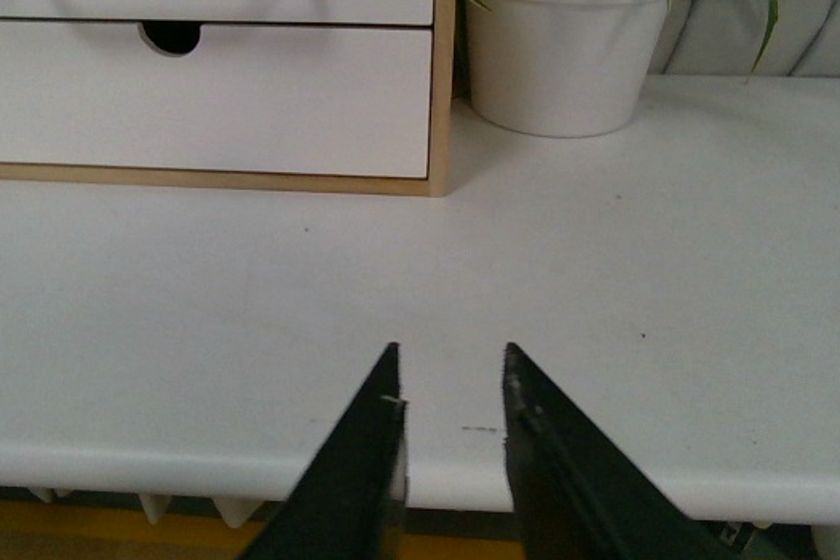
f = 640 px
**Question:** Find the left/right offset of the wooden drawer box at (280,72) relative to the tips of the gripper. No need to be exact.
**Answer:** Left 7 cm.

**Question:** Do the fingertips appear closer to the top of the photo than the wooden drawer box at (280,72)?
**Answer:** No.

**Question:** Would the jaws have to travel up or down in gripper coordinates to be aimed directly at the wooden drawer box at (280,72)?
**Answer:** Down.

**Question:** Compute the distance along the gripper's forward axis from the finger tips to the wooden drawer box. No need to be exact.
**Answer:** 31 cm.

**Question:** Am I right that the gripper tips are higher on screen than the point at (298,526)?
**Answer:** Yes.

